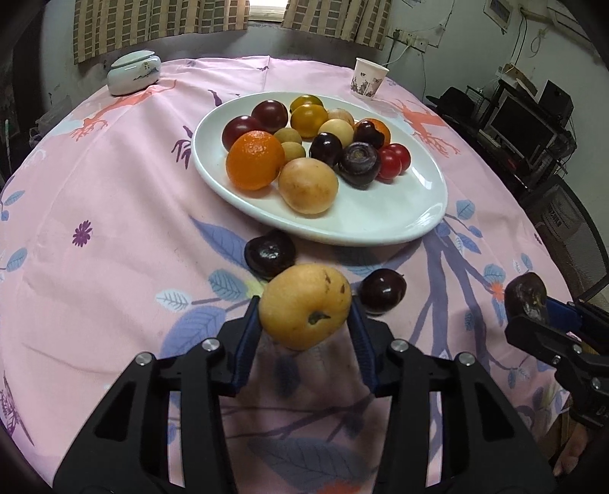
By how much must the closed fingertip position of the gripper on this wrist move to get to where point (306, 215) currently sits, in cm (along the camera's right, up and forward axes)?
(0.2, 5.4, 4.6)

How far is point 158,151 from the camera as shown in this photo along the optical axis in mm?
202

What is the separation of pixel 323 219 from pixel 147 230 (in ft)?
0.449

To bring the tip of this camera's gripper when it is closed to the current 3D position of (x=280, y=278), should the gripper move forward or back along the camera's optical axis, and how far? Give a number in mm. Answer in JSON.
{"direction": "back", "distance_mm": 25}

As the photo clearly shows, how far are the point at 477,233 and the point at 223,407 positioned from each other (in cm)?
29.2

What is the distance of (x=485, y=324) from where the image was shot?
15.0cm

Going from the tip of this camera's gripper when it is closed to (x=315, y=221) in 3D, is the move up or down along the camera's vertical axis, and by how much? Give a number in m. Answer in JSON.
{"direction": "up", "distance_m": 0.050}

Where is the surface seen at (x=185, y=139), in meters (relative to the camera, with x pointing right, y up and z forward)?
(-0.127, 0.109, 0.209)

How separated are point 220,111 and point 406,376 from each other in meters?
0.268

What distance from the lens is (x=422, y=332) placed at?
0.141 meters

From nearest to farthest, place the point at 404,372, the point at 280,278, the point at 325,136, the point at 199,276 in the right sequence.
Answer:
1. the point at 404,372
2. the point at 280,278
3. the point at 199,276
4. the point at 325,136

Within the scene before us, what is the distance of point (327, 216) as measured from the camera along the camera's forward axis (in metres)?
0.180

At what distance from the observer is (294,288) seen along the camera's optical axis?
98mm

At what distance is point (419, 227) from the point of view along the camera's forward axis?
0.162 m

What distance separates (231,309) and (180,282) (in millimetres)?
38

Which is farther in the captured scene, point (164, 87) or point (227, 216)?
point (164, 87)

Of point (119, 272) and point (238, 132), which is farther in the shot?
point (238, 132)

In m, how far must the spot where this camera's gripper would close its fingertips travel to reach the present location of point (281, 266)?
0.025

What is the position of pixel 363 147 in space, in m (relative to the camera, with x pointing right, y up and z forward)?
(0.055, 0.088, 0.201)

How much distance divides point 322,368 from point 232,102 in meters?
0.272

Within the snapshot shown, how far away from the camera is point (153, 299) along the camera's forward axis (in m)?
0.121

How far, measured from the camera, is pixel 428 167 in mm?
233

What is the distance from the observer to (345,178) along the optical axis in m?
0.209

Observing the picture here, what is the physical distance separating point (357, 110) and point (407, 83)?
3.666 ft

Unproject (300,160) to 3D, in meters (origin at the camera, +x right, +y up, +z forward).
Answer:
(-0.003, 0.059, 0.165)

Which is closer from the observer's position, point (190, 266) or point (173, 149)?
point (190, 266)

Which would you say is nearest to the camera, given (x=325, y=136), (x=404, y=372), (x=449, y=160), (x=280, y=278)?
(x=404, y=372)
